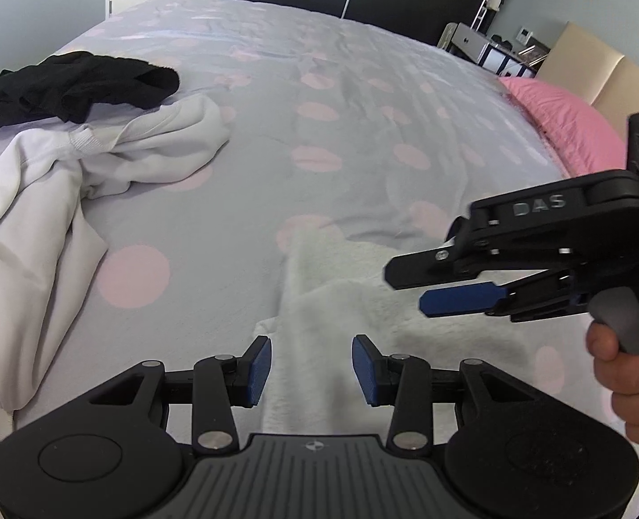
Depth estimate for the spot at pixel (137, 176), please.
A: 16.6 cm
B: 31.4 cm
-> B
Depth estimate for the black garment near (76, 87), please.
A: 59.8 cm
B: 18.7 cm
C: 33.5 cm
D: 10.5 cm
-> C
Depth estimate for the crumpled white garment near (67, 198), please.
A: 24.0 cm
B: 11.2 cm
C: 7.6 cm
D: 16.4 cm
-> A
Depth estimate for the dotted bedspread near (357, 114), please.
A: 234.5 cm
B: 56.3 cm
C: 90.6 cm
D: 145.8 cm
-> B
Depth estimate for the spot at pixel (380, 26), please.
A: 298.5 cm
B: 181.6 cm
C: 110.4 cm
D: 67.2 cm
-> B
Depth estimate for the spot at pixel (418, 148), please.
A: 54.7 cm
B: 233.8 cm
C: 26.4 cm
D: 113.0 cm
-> A
